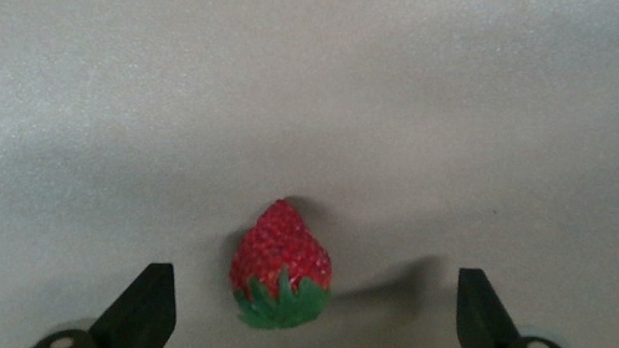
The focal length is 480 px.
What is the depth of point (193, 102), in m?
0.161
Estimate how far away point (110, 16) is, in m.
0.159
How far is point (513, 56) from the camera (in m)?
0.159
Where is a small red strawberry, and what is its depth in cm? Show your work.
Position in the image: (281, 271)
Edges: (246, 233), (309, 320)
Size in the image = √((309 − 246)² + (320 − 233)²) = 107 px
Real size ≈ 3.3 cm
Depth = focal length × real size ÷ size in the image = 480 × 3.3 ÷ 107 = 14.8 cm
